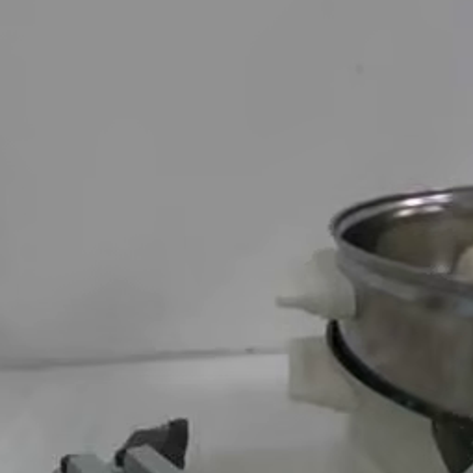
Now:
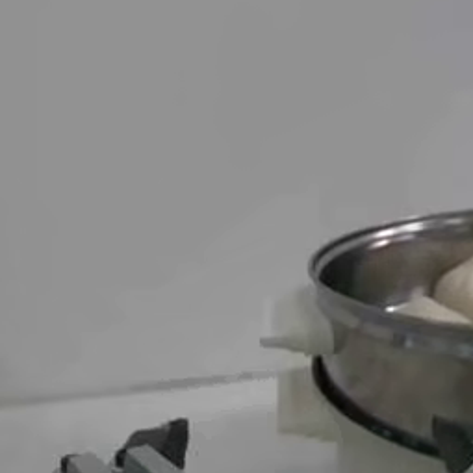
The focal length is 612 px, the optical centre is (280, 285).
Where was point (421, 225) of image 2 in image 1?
[448, 197]
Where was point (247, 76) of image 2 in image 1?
[269, 38]
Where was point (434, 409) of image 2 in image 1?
[461, 375]
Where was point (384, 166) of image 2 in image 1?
[406, 140]
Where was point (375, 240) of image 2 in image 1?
[400, 208]
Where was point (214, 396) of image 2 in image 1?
[221, 369]
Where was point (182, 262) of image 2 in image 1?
[191, 229]
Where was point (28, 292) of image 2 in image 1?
[31, 250]
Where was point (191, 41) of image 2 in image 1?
out of view
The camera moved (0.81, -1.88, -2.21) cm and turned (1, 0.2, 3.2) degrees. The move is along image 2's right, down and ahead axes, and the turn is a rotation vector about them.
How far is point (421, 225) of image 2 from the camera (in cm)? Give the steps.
Match in image 1: (448, 197)
Lens distortion: small
Corrected for the turn = (448, 197) rotated by (-1, -0.2, -3.2) degrees = (440, 199)
Shift in y = 199 − 225 = -26 px
Pixels from centre = 199 − 285 = -86 px
Depth = (focal length × move down − pixels from centre × move ahead) / shift = (612 × (-1.88) − (-86) × (-2.21)) / (-26) = (-1150.56 − 190.06) / (-26) = -1340.62 / (-26) = 51.6 cm
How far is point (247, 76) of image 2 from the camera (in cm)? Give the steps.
Match in image 1: (269, 38)
Lens distortion: small
Corrected for the turn = (269, 38) rotated by (-1, -0.2, -3.2) degrees = (254, 51)
Shift in y = 51 − 76 = -25 px
Pixels from centre = 51 − 285 = -234 px
Depth = (focal length × move down − pixels from centre × move ahead) / shift = (612 × (-1.88) − (-234) × (-2.21)) / (-25) = (-1150.56 − 517.14) / (-25) = -1667.7 / (-25) = 66.7 cm
